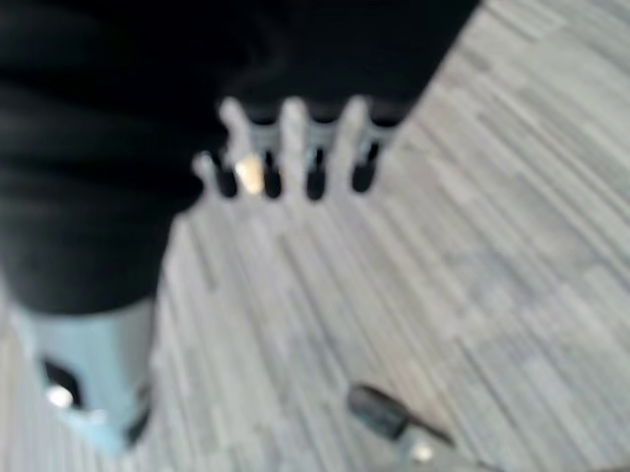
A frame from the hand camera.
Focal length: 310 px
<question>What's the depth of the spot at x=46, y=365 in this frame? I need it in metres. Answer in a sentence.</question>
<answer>The estimated depth of the spot at x=46, y=365 from the camera is 0.112 m.</answer>
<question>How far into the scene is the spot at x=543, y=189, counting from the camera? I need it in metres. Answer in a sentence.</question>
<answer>The estimated depth of the spot at x=543, y=189 from the camera is 0.584 m.</answer>
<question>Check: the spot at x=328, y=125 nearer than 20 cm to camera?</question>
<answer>yes</answer>
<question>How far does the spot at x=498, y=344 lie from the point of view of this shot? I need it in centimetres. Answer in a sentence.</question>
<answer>From the lens, the spot at x=498, y=344 is about 52.4 cm away.</answer>
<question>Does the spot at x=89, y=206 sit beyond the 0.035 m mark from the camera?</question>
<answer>yes</answer>
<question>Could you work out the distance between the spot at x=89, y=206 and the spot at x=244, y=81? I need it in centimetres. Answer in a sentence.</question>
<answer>distance from the spot at x=89, y=206 to the spot at x=244, y=81 is roughly 5.4 cm</answer>
